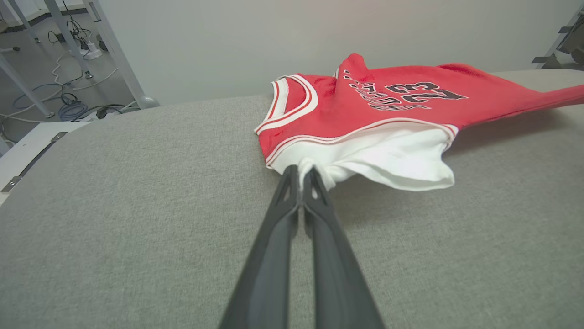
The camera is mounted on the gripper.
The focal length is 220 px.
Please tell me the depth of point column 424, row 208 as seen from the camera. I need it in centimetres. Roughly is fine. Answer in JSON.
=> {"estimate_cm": 19}
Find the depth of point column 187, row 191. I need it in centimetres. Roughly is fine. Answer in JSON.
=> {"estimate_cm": 21}
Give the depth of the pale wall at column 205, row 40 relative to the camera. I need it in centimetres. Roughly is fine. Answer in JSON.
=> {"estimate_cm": 49}
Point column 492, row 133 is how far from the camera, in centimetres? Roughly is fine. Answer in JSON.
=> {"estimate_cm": 26}
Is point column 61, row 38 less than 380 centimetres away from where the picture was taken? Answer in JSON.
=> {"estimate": true}
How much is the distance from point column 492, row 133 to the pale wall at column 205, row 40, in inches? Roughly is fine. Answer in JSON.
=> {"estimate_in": 21}
